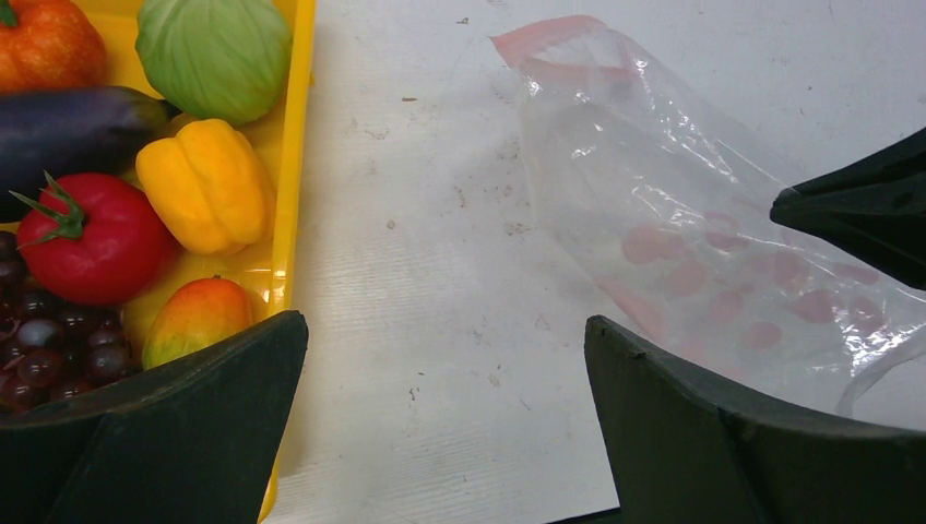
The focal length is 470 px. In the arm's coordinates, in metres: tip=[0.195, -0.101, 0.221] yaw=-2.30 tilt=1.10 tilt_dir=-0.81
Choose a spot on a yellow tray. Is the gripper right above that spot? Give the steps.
Yellow tray: at (259, 268)
Where the gripper would land: (407, 348)
Gap right in the image ≈ -0.111 m
Gap up in the image ≈ 0.057 m
Image right, in the arm's axes = (cos(yaw), sin(yaw)) = (cos(-2.30), sin(-2.30)) = (-0.666, -0.746)
Image up, in the arm's axes = (-sin(yaw), cos(yaw)) = (0.746, -0.666)
Move = gap right × image right + gap up × image up = -0.111 × (-0.666, -0.746) + 0.057 × (0.746, -0.666) = (0.116, 0.045) m
New position = tip + move = (0.195, -0.101) + (0.116, 0.045) = (0.311, -0.056) m
Distance to move = √(0.116² + 0.045²) = 0.124 m
Lined up (within 0.02 m)? 0.124 ≥ 0.02, so no
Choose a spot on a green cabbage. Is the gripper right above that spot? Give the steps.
Green cabbage: at (213, 44)
Where the gripper would land: (407, 348)
Gap right in the image ≈ -0.132 m
Gap up in the image ≈ 0.181 m
Image right, in the arm's axes = (cos(yaw), sin(yaw)) = (cos(-2.30), sin(-2.30)) = (-0.666, -0.746)
Image up, in the arm's axes = (-sin(yaw), cos(yaw)) = (0.746, -0.666)
Move = gap right × image right + gap up × image up = -0.132 × (-0.666, -0.746) + 0.181 × (0.746, -0.666) = (0.223, -0.022) m
New position = tip + move = (0.195, -0.101) + (0.223, -0.022) = (0.418, -0.123) m
Distance to move = √(0.223² + (-0.022)²) = 0.224 m
Lined up (within 0.02 m)? 0.224 ≥ 0.02, so no
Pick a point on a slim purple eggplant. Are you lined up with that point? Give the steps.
Slim purple eggplant: at (75, 130)
Where the gripper would land: (407, 348)
Gap right in the image ≈ -0.216 m
Gap up in the image ≈ 0.129 m
Image right, in the arm's axes = (cos(yaw), sin(yaw)) = (cos(-2.30), sin(-2.30)) = (-0.666, -0.746)
Image up, in the arm's axes = (-sin(yaw), cos(yaw)) = (0.746, -0.666)
Move = gap right × image right + gap up × image up = -0.216 × (-0.666, -0.746) + 0.129 × (0.746, -0.666) = (0.240, 0.075) m
New position = tip + move = (0.195, -0.101) + (0.240, 0.075) = (0.435, -0.026) m
Distance to move = √(0.240² + 0.075²) = 0.251 m
Lined up (within 0.02 m)? 0.251 ≥ 0.02, so no
